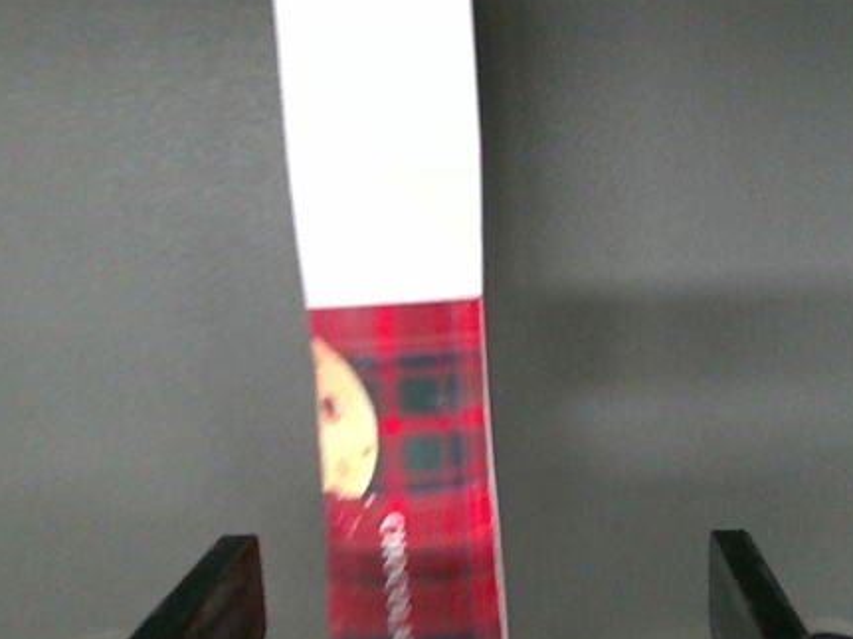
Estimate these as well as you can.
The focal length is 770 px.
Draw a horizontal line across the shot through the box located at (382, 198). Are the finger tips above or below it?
In the shot, the finger tips are below the box located at (382, 198).
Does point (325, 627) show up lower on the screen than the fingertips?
Yes.
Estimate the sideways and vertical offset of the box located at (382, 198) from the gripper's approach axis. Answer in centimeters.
Aligning the claw with the box located at (382, 198) in the gripper frame takes 1.9 centimeters to the left and 7.1 centimeters up.
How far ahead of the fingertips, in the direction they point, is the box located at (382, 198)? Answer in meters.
Looks like 0.007 meters.
